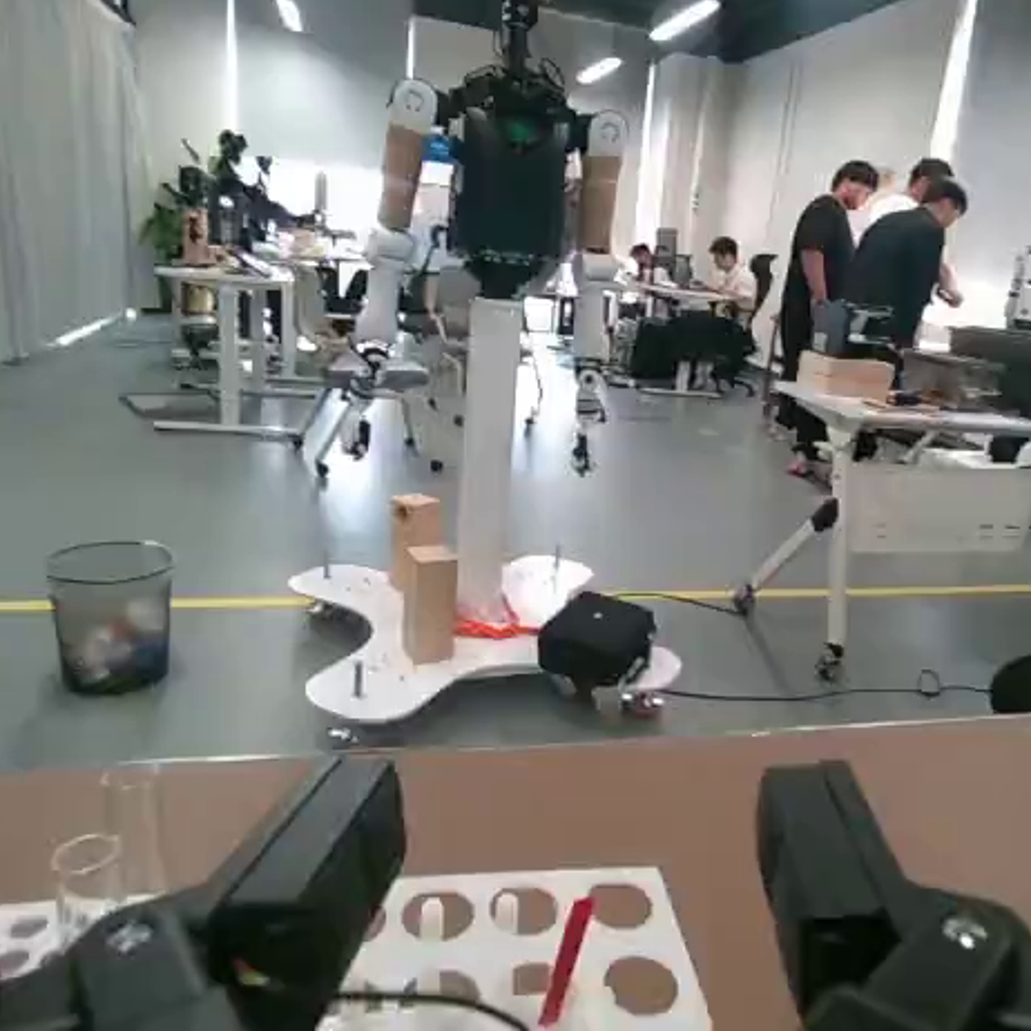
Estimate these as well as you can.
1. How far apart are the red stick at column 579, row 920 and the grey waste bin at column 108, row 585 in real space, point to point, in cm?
roughly 196.5 cm
